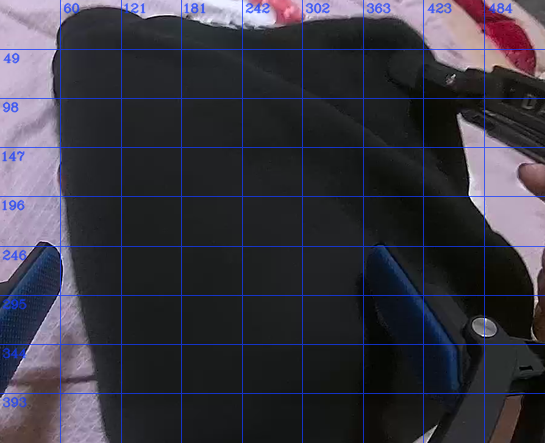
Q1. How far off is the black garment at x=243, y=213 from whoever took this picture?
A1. 5.2 inches.

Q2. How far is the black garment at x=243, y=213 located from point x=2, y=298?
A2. 3.3 inches.

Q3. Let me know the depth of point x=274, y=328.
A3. 4.6 inches.

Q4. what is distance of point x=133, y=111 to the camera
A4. 5.6 inches.

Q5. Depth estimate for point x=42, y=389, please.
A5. 4.6 inches.

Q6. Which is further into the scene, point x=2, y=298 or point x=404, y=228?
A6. Point x=404, y=228.

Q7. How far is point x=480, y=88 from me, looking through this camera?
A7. 5.6 inches.

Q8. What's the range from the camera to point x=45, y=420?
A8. 4.4 inches.

